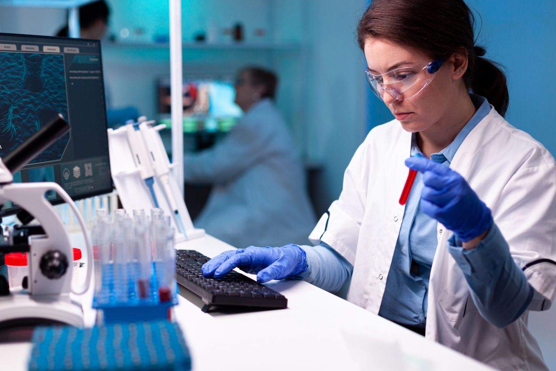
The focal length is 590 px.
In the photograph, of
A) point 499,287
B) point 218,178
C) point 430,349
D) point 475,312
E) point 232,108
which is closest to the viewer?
point 430,349

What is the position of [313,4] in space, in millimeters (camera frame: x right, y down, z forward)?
(263, -1330, 4346)

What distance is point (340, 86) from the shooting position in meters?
4.02

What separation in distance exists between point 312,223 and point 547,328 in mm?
1934

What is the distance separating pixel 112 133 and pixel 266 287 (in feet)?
2.22

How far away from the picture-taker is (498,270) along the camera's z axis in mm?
1063

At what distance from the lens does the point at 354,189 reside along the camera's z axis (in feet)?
5.11

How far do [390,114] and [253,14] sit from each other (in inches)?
94.5

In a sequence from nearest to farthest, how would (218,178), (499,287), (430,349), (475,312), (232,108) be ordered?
1. (430,349)
2. (499,287)
3. (475,312)
4. (218,178)
5. (232,108)

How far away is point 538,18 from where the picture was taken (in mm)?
2136

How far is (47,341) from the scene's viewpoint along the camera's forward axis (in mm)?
714

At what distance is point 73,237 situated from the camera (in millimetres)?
1652

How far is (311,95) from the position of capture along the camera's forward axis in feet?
14.8

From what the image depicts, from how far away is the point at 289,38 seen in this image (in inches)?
185

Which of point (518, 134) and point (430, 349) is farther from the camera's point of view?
point (518, 134)

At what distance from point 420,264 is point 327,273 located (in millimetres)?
219

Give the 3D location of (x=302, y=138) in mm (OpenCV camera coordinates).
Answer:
(189, -371, 4649)

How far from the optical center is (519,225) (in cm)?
118

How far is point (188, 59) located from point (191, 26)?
0.26 m

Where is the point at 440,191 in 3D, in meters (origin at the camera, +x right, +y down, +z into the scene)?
(0.29, 0.01, 1.06)

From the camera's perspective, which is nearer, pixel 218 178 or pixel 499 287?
pixel 499 287

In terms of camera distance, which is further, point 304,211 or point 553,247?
point 304,211

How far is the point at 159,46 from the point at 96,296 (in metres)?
3.60
